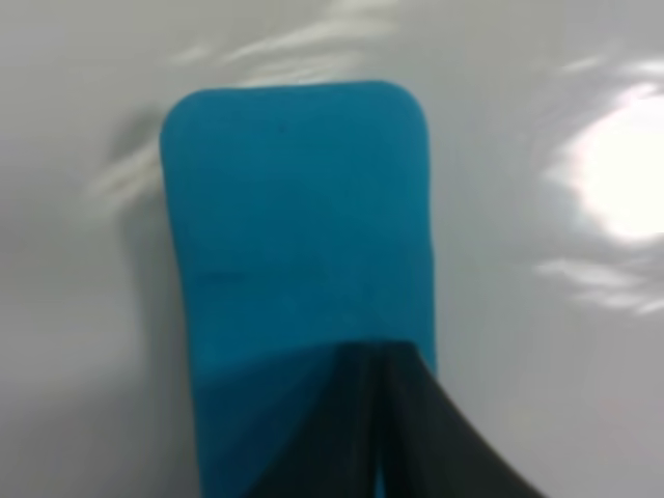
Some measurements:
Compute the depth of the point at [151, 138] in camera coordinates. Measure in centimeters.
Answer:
11.7 cm.
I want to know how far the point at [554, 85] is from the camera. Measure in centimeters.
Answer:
12.0 cm.
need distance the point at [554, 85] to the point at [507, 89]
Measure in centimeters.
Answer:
0.9 cm.
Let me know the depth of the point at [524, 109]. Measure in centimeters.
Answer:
12.0 cm.
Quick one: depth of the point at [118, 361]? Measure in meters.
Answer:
0.122 m.
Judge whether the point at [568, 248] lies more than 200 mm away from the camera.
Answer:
Nope.
